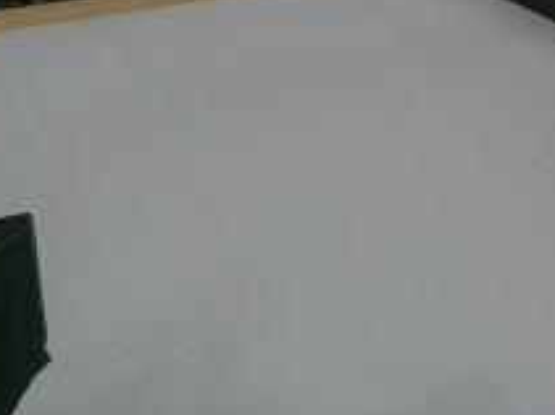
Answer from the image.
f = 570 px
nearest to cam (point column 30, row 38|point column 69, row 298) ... point column 69, row 298
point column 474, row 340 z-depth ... 19.9 centimeters
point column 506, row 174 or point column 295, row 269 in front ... point column 295, row 269
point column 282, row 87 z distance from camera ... 33.9 centimeters
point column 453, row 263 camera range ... 22.9 centimeters
